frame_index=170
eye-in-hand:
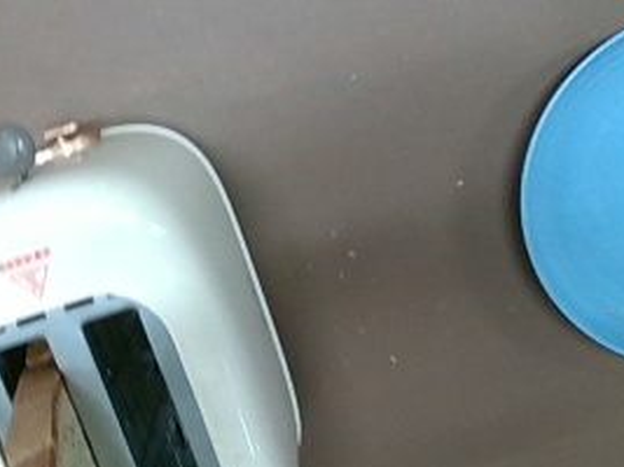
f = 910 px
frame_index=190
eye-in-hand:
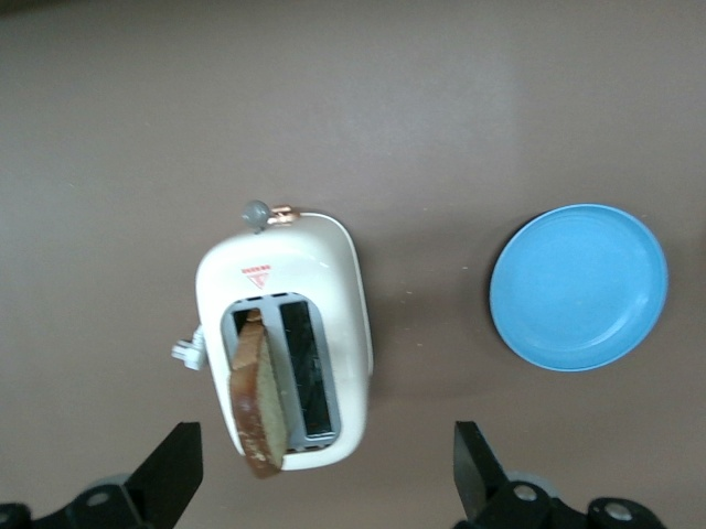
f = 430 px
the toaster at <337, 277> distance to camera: 0.36m
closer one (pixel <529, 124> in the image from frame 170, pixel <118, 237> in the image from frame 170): pixel <118, 237> in the image from frame 170
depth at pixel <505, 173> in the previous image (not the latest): 0.53m
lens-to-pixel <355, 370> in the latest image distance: 0.38m
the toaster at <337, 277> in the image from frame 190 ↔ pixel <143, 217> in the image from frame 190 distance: 0.30m
